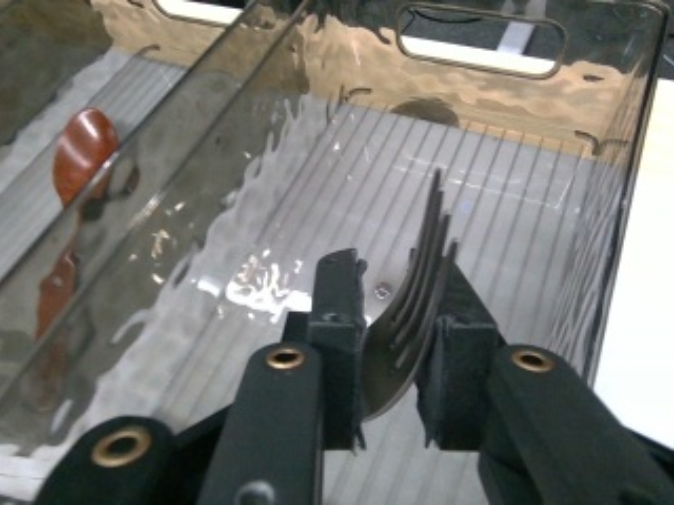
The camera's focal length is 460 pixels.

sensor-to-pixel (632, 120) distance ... 165 mm
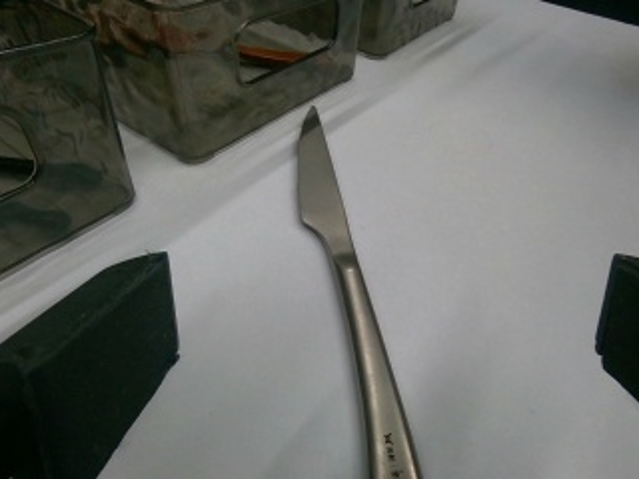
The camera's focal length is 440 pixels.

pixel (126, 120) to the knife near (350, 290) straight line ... 162 mm
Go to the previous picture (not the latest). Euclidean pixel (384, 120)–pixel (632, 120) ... 139 mm
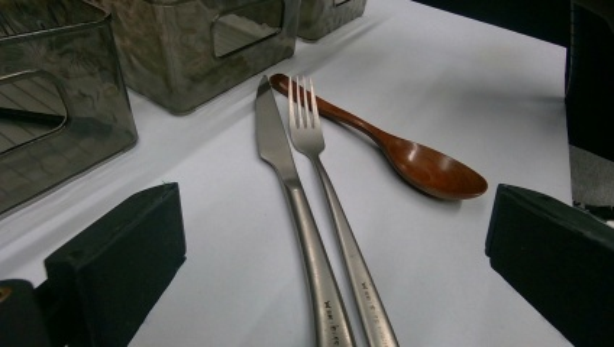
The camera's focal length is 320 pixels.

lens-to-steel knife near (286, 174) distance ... 195 mm
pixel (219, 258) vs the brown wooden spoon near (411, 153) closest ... Pixel (219, 258)
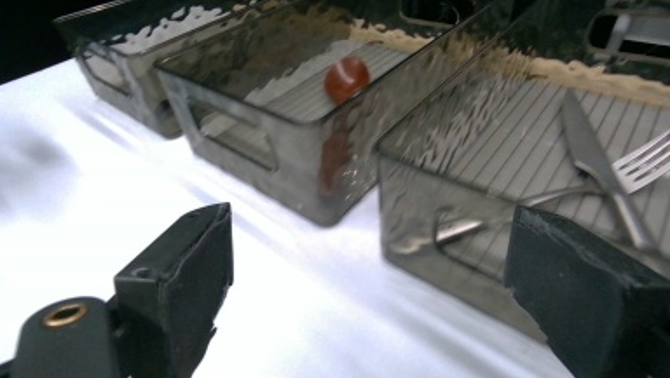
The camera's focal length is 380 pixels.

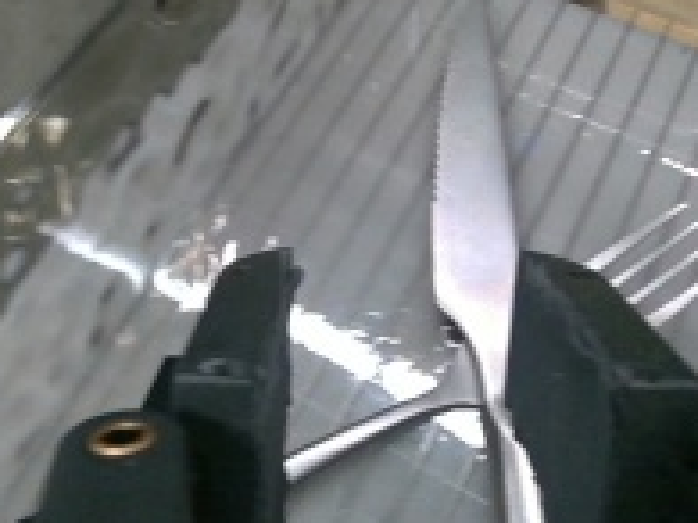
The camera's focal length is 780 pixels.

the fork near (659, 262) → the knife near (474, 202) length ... 49 mm
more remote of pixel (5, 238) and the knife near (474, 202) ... The knife near (474, 202)
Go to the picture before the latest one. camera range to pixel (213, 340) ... 187 mm
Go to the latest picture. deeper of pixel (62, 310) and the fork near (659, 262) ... The fork near (659, 262)
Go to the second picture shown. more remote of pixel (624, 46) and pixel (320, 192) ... Pixel (624, 46)
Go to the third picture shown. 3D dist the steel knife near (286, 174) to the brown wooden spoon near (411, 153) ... 87 mm
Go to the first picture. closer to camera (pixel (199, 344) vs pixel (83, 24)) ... Pixel (199, 344)
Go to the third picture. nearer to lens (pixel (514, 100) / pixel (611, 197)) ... Pixel (514, 100)
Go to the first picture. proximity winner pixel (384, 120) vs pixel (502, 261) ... Pixel (502, 261)
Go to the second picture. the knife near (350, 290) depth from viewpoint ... 173 mm
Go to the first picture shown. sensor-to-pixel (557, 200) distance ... 230 mm
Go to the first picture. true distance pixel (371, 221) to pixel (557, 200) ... 94 mm
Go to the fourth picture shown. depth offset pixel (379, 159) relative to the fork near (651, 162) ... -83 mm
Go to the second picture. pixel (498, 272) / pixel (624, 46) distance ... 352 mm
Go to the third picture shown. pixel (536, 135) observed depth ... 278 mm
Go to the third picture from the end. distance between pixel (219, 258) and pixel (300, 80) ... 183 mm
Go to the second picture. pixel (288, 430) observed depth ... 139 mm
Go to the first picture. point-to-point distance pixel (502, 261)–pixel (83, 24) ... 335 mm
